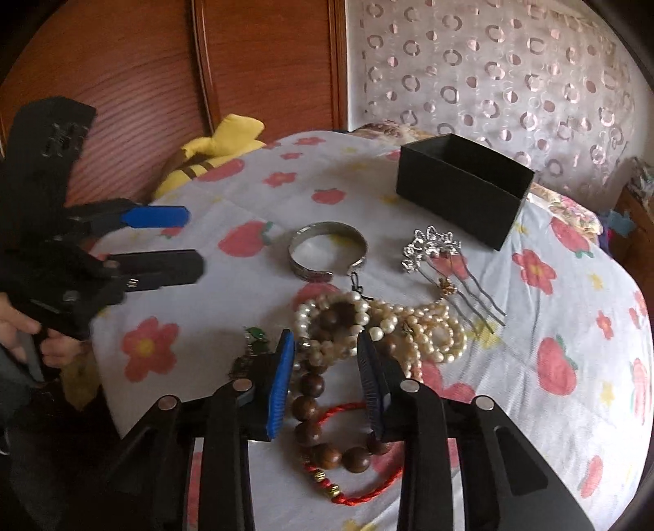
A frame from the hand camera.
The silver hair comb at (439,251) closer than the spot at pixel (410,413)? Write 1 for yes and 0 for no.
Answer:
0
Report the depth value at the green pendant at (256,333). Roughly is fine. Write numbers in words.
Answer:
fourteen centimetres
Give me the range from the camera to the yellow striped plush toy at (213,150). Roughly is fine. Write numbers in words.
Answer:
fifty-seven centimetres
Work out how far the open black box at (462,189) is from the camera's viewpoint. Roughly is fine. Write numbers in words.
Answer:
nineteen centimetres
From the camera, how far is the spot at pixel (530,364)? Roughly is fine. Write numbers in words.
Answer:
twelve centimetres
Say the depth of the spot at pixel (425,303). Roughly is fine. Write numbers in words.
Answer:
sixteen centimetres
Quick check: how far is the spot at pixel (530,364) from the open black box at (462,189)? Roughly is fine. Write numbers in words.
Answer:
fifteen centimetres
